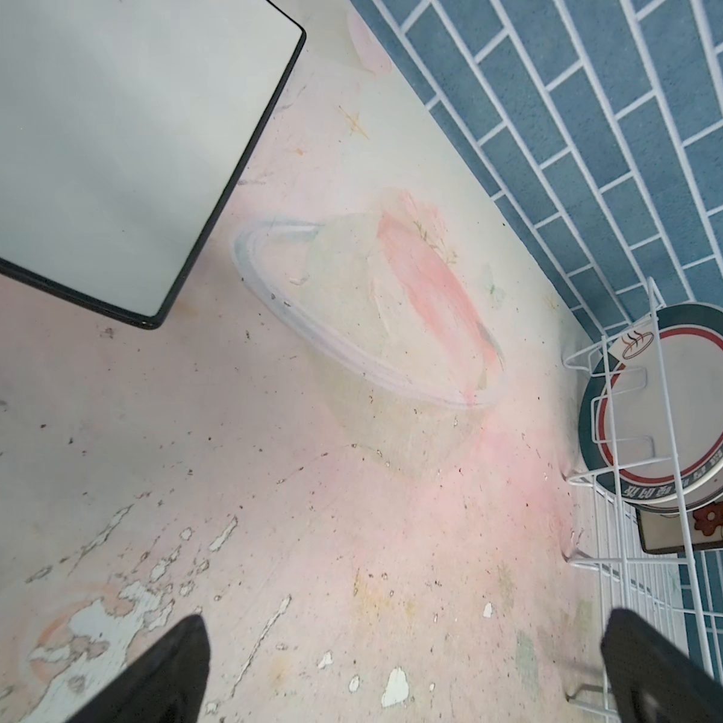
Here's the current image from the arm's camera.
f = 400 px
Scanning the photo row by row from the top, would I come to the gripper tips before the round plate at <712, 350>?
no
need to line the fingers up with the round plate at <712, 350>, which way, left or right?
right
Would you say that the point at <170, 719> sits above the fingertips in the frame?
no
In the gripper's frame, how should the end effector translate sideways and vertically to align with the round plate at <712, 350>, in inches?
right 11; down 2
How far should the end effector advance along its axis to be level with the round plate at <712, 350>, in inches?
11
